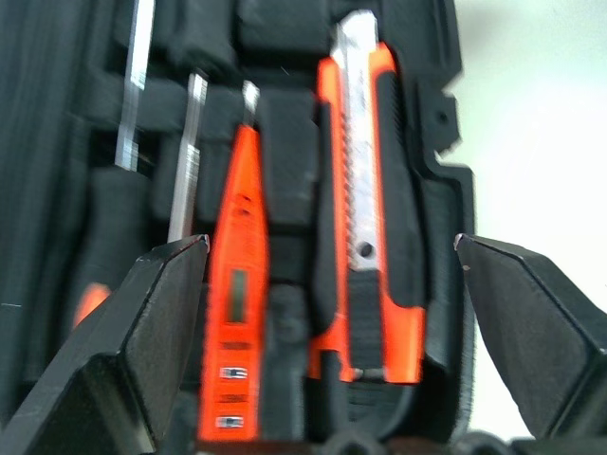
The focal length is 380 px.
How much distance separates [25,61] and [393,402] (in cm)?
16.9

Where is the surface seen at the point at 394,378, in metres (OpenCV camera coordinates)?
(0.028, 0.047, 0.116)

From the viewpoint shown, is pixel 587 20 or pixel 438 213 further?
pixel 587 20

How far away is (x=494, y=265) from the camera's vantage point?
86mm

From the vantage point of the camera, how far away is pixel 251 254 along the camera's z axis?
12.4 cm

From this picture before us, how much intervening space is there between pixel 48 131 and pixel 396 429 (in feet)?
0.489

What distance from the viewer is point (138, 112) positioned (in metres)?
0.132

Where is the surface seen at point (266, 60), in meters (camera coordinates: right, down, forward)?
(-0.015, -0.068, 0.150)

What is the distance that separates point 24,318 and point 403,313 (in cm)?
11.5

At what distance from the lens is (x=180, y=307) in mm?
82

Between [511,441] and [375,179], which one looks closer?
[511,441]

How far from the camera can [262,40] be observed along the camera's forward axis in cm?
14.6

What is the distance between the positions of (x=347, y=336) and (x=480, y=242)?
0.052 metres

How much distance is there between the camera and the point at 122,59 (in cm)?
14.1

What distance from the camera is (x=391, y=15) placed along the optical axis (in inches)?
5.87

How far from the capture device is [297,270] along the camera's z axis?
133 mm

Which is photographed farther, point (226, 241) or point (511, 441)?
point (226, 241)

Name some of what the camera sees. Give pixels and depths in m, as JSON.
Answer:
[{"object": "orange screwdriver", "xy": [236, 283], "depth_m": 0.121}, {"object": "black-and-orange utility knife", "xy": [370, 218], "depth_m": 0.128}]
